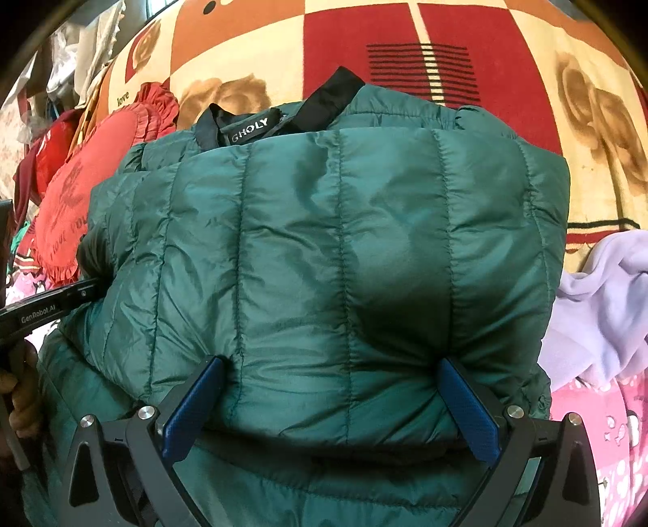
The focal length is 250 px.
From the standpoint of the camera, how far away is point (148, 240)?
12.6 cm

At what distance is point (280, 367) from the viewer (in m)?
0.097

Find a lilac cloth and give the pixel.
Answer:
[608,300]

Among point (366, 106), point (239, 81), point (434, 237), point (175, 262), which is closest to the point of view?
point (434, 237)

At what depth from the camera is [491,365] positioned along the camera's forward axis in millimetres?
88

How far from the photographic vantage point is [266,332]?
10.1 cm

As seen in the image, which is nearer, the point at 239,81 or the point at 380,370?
the point at 380,370

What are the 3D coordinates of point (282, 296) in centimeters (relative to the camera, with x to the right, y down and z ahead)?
(-1.8, 0.4, 10.0)

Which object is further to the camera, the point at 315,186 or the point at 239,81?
the point at 239,81

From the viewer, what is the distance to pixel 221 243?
10.9cm

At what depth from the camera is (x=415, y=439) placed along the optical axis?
0.084 meters

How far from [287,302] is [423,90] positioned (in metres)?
0.235

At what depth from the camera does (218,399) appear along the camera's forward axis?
10.1 cm

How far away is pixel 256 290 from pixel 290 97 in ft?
0.750

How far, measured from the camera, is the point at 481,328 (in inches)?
3.48

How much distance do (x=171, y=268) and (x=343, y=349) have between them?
98 millimetres

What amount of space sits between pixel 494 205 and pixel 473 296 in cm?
4.3

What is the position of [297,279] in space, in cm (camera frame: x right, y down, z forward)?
(-1.2, -0.3, 10.0)
